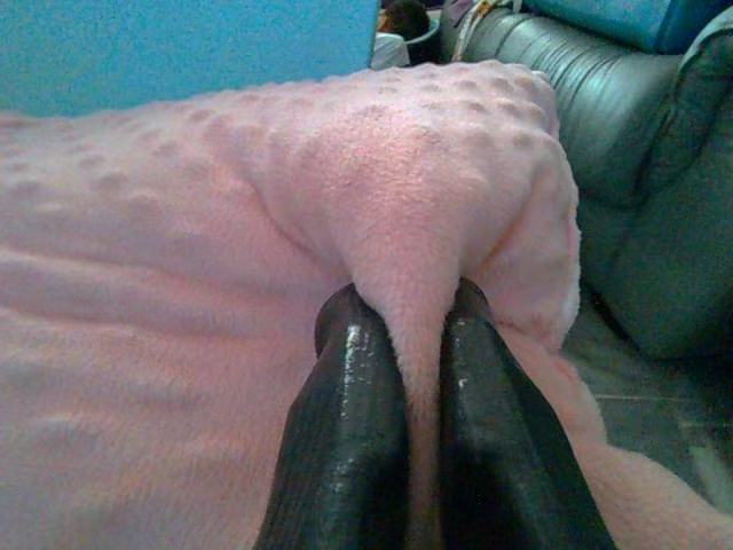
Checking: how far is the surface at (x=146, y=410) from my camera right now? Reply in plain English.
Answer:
Around 8.9 centimetres.
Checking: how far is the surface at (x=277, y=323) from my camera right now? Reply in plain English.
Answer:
Around 10.6 centimetres.
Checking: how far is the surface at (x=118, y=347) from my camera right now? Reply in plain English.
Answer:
Around 10.0 centimetres.
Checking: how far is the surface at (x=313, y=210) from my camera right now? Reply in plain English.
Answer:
Around 9.6 centimetres.
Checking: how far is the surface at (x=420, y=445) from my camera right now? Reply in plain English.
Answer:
Around 6.5 centimetres.
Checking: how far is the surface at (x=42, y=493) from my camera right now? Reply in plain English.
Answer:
Around 7.8 centimetres.
